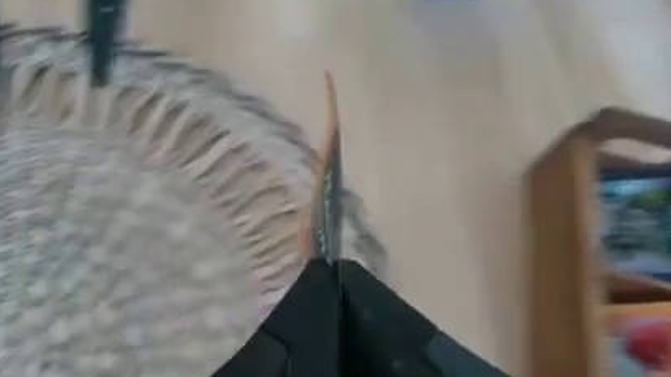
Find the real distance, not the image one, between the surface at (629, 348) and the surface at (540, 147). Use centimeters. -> Around 14.6 cm
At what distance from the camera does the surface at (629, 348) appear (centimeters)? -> Around 22.4 cm
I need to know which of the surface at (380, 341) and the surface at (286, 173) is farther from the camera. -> The surface at (286, 173)
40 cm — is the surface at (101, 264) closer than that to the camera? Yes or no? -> Yes
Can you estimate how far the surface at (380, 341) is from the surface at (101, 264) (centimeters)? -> Around 20.1 cm
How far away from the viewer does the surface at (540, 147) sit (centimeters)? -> Around 33.9 cm
